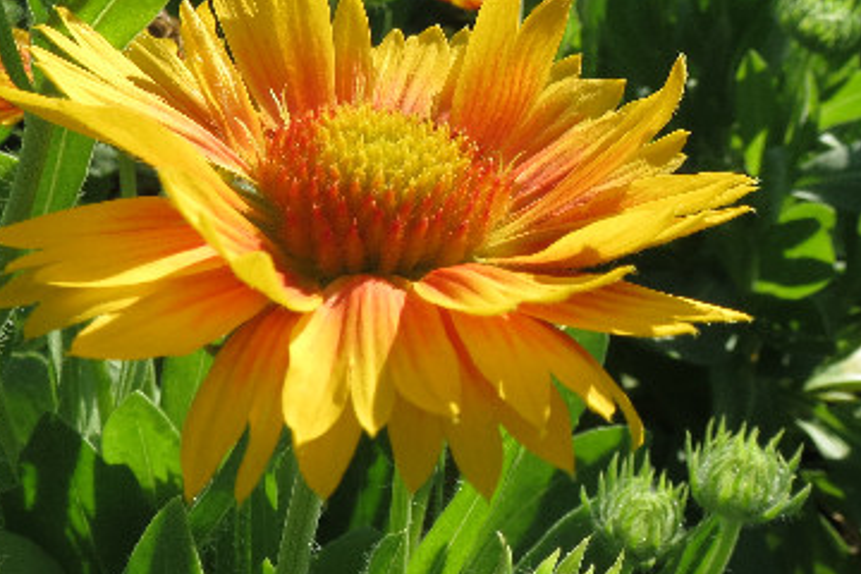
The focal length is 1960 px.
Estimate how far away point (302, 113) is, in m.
0.248
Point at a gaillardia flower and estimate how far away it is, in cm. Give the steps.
Position in the image: (362, 223)
Edges: (3, 230), (742, 316)
Size in the image = √((742 − 3)² + (316 − 230)²) = 744 px
True size ≈ 8.3 cm
Depth = focal length × true size ÷ size in the image = 1960 × 8.3 ÷ 744 = 21.9 cm
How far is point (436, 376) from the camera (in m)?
0.195
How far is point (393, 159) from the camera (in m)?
0.240
